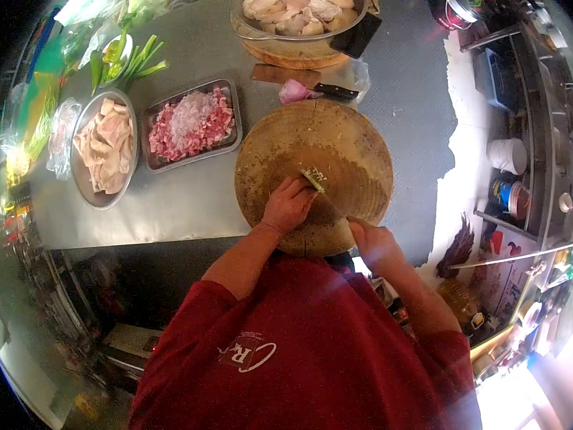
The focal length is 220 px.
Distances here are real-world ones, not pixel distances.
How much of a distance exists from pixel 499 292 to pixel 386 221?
3.972 ft

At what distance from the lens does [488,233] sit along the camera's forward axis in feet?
4.021

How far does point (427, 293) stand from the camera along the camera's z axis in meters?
0.319

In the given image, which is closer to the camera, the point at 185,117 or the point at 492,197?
the point at 185,117

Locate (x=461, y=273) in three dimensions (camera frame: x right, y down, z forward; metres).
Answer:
(1.488, 0.492, 1.382)

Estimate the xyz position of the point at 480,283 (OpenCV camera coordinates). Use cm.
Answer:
(159.5, 55.5, 121.1)

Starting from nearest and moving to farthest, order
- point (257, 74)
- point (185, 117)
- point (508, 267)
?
1. point (185, 117)
2. point (257, 74)
3. point (508, 267)

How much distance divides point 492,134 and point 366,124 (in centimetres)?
152.2

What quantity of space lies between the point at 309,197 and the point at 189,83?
0.448 m

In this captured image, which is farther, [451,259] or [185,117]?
[451,259]

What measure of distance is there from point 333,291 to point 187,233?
1.514 ft

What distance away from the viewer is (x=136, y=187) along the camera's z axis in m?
0.579

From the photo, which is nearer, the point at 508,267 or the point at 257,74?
the point at 257,74

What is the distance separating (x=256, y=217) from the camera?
509 mm

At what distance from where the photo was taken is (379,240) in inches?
15.16

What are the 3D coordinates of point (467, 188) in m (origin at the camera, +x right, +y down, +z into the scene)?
(1.364, -0.218, 1.244)

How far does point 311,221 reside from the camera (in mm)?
505

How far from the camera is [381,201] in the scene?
486 mm

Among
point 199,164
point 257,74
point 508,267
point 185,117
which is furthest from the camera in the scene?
point 508,267

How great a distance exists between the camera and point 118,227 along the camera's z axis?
606 millimetres

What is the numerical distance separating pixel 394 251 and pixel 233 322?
31.2cm

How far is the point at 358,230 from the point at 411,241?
4.056 feet

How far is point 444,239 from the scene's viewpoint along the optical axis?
1.374 metres
